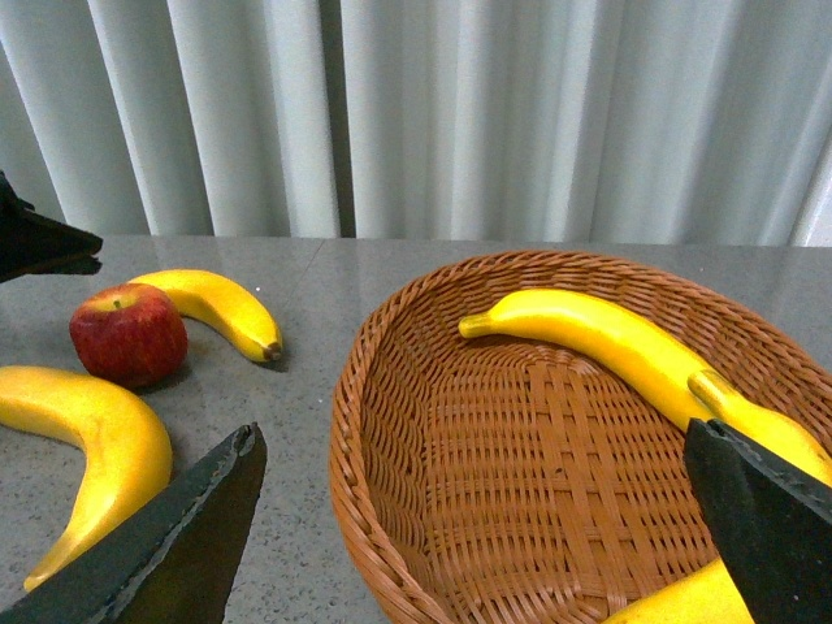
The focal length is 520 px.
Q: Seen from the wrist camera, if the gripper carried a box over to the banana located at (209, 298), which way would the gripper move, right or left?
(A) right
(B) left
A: (B) left
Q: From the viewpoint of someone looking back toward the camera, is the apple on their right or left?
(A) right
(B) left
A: (A) right
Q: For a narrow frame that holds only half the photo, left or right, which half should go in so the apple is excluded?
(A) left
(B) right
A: (B) right
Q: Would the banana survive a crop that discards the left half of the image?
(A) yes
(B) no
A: (B) no
